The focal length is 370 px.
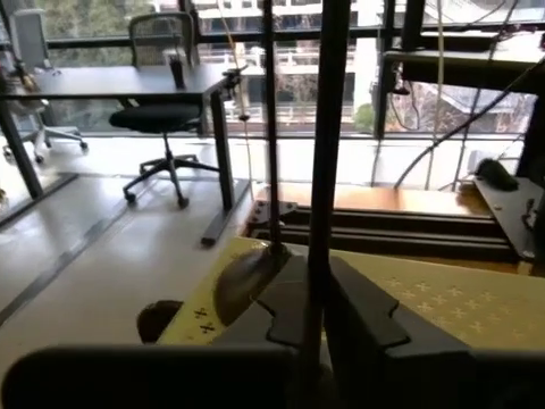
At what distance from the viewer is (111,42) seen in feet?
9.599

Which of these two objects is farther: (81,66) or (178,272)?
(81,66)

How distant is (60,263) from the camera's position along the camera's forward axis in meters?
1.845

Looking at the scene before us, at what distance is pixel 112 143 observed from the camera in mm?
3275

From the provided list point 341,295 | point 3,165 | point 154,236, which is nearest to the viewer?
point 341,295

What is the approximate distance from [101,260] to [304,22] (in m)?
2.169

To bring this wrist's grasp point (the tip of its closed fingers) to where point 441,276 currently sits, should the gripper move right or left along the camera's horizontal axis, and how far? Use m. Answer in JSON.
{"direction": "right", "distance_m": 0.083}

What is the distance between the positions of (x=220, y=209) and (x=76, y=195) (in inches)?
40.86

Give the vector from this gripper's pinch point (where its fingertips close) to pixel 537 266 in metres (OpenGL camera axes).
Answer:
(0.278, -0.048, -0.283)

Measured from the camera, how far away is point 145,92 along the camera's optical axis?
1.610 m

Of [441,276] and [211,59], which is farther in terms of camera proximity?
[211,59]

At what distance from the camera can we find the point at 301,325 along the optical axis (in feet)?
0.214

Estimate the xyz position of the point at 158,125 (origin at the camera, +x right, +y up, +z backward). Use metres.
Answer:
(-0.646, 0.447, -2.096)

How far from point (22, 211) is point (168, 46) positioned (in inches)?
55.62

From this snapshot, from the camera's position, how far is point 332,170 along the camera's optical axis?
0.086 meters

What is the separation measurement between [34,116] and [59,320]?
2218mm

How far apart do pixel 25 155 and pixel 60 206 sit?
0.381 m

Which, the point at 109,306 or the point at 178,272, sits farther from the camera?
the point at 178,272

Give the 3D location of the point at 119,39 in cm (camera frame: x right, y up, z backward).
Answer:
(-119.9, 129.8, -290.3)

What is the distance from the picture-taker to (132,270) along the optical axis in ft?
5.781

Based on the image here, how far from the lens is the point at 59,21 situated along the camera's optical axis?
289.9 centimetres

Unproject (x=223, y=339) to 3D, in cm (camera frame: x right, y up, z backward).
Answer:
(-0.8, -2.2, -6.1)

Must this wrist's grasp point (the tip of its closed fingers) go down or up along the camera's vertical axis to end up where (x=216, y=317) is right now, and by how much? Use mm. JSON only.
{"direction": "down", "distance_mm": 37}

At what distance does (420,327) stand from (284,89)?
3078 millimetres

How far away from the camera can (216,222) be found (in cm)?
206.6

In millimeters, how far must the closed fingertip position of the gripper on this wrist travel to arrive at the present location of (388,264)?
122

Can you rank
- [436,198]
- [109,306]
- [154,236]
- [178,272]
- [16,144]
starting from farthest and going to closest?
[16,144]
[154,236]
[178,272]
[109,306]
[436,198]
